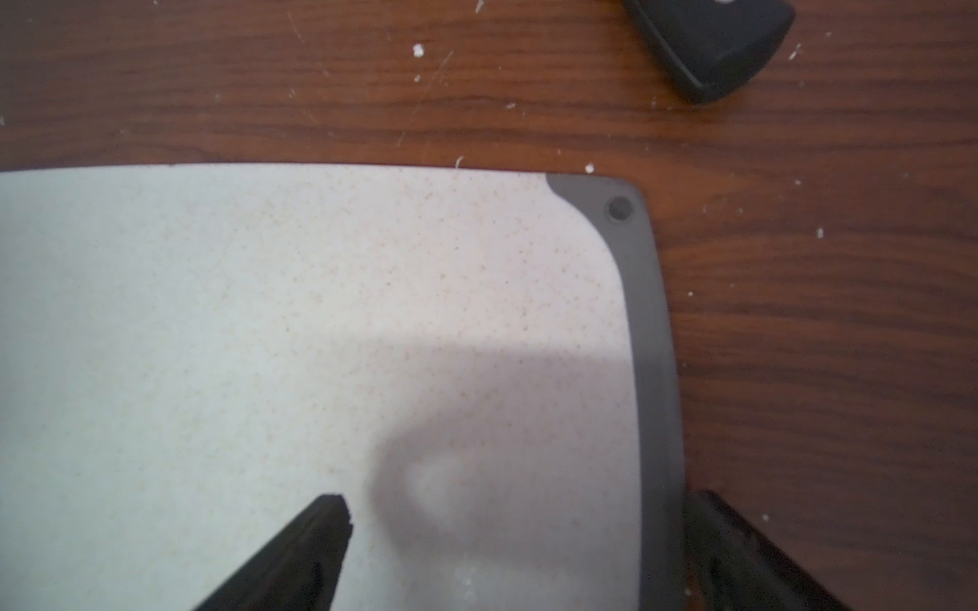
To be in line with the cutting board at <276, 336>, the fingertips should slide 0.080 meters left.
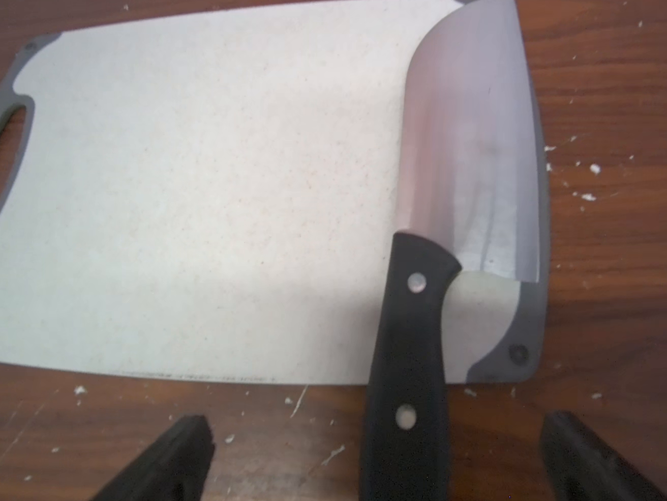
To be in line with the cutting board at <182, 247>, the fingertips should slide 0.104 meters left.
